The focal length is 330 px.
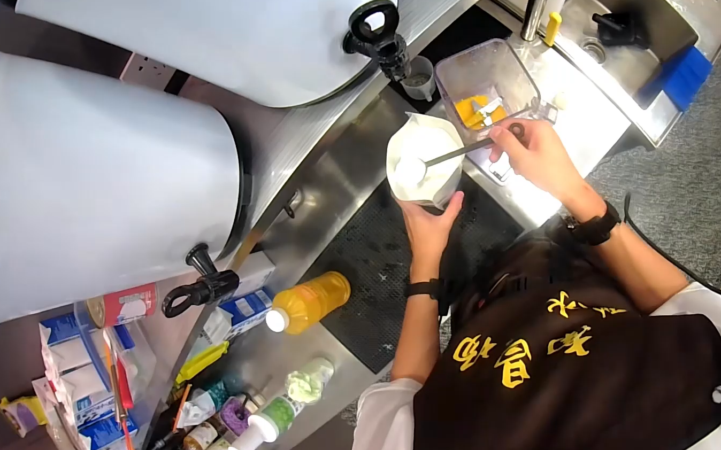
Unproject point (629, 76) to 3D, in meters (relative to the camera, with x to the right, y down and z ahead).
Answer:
(0.846, -0.505, 0.721)

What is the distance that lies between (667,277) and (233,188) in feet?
1.734

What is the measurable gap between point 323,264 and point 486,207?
397 millimetres

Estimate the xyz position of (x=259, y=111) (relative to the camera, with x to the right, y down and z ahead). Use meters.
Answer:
(-0.132, -0.140, 0.385)

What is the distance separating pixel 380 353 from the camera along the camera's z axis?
0.737 metres

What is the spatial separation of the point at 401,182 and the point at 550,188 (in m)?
0.234

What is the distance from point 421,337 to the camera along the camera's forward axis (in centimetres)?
48.0

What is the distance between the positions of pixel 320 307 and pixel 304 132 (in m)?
0.354

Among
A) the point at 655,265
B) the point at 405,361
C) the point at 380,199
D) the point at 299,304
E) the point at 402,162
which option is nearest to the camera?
the point at 655,265

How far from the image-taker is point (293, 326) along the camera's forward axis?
0.553 meters

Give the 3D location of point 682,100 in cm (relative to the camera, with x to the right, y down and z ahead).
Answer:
(74.8, -31.6, 45.7)

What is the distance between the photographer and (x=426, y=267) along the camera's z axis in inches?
21.27

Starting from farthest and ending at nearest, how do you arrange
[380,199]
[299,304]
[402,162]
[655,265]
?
[380,199] > [299,304] > [402,162] > [655,265]

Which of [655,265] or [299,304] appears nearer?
[655,265]

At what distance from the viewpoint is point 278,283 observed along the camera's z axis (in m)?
0.832

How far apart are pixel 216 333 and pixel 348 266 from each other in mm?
355

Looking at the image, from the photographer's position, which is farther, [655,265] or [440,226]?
[440,226]

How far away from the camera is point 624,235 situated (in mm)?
296

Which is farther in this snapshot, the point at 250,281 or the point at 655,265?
the point at 250,281

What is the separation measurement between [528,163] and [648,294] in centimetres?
23.3

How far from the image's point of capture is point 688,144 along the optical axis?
0.956 metres

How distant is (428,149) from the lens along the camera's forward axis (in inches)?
20.23

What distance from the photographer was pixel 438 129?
51.9 cm
